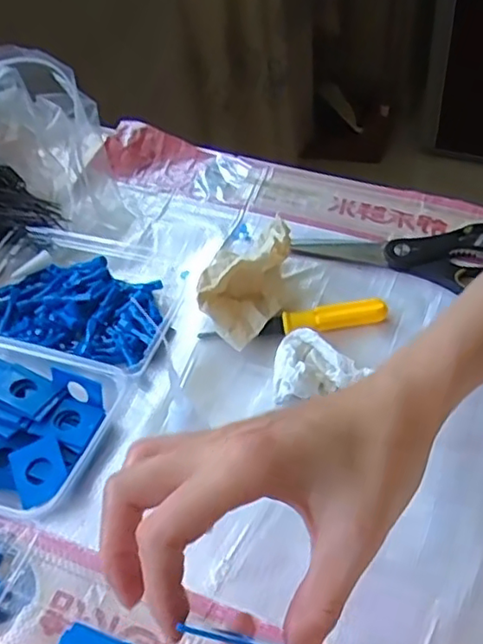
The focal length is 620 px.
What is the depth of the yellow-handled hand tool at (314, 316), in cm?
47.3
